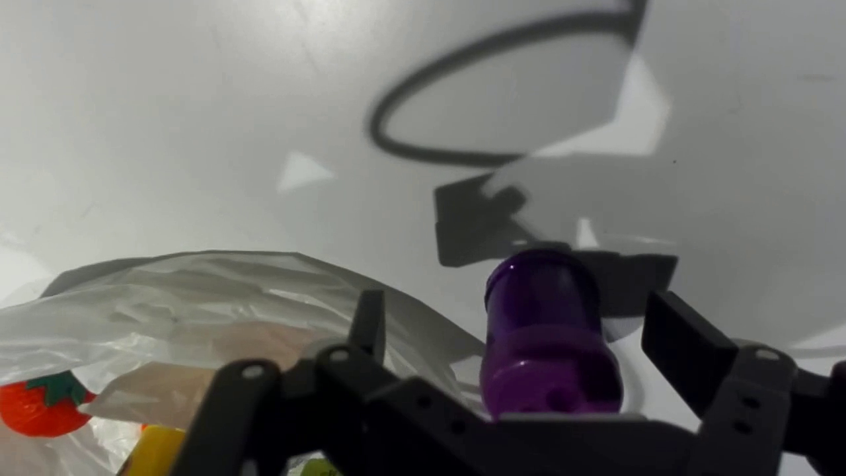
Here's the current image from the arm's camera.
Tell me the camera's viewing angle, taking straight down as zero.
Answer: 33 degrees.
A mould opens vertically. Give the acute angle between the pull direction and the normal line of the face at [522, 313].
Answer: 88 degrees.
